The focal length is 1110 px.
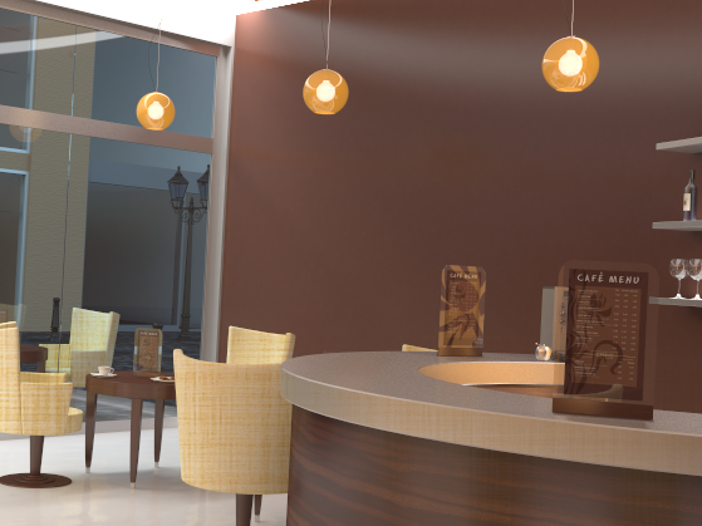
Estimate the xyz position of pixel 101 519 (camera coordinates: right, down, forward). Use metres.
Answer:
(-1.41, 1.44, 6.19)

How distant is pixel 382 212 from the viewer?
889 centimetres

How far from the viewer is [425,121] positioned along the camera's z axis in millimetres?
8608

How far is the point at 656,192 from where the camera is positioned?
681cm

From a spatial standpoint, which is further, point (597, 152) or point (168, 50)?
point (168, 50)

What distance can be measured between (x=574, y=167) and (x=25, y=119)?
4.26m

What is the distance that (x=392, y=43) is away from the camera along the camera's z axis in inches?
350

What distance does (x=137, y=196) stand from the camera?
9547mm

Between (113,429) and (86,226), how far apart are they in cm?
177

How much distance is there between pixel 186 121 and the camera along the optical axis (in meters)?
9.93

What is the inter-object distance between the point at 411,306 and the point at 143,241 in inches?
99.5

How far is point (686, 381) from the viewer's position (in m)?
6.50

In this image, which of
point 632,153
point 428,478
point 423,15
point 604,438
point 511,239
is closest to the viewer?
point 604,438

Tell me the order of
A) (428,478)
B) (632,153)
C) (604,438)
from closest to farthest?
(604,438), (428,478), (632,153)

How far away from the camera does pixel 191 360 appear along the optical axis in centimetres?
548

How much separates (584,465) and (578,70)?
346cm

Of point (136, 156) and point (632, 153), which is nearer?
point (632, 153)

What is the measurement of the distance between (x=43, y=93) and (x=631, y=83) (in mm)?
4563

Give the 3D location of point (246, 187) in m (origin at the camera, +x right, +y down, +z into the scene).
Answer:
(-0.94, -0.68, 10.03)

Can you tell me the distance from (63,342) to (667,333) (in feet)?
15.8

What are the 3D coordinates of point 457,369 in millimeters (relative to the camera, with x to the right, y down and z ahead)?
(448, 452, 4774)

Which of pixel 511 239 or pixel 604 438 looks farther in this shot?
pixel 511 239

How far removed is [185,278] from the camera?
32.7 feet
